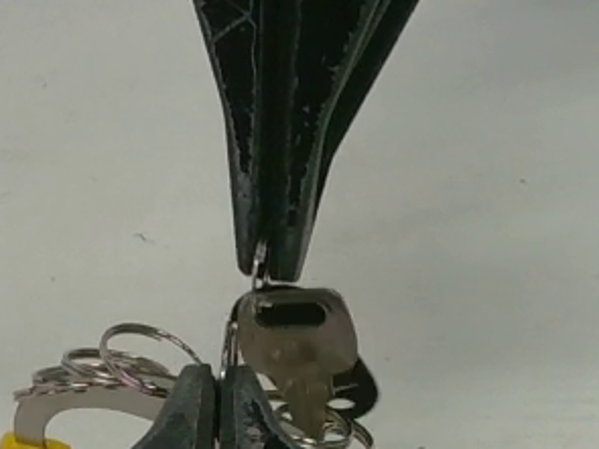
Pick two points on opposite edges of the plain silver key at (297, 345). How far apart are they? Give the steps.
Real size ≈ 3.1 cm
Edge pixels: (297, 289), (297, 427)
Size in pixels = 427 - 289 = 138 px
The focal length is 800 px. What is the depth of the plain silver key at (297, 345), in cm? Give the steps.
Depth = focal length * real size / size in pixels = 800 * 3.1 / 138 = 18.0 cm
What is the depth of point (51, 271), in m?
0.457
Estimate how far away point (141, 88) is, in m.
0.550
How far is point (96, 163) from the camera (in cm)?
50.9
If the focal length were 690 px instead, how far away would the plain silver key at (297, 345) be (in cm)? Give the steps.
Depth = focal length * real size / size in pixels = 690 * 3.1 / 138 = 15.5 cm
